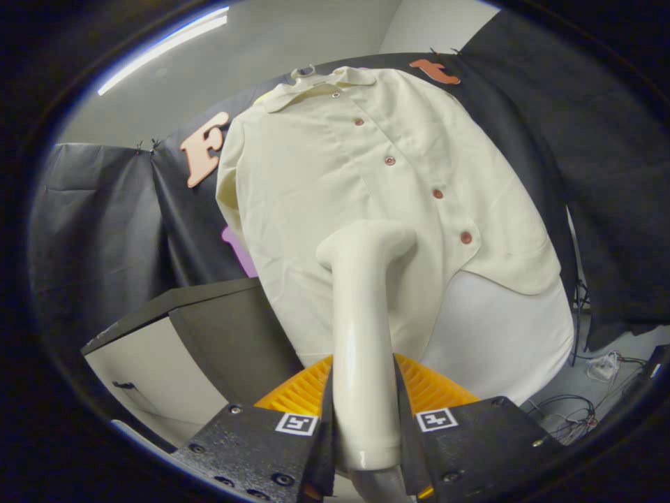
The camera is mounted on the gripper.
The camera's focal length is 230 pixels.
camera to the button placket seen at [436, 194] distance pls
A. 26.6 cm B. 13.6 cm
A.

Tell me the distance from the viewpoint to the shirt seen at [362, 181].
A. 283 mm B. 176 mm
A.

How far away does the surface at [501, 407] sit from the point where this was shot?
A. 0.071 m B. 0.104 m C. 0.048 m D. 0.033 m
C.

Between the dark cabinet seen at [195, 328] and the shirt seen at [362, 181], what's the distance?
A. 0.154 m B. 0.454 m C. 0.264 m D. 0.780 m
C.

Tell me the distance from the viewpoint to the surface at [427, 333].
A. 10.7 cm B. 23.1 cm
B.

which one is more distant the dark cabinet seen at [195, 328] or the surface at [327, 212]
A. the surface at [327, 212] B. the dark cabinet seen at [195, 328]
A.

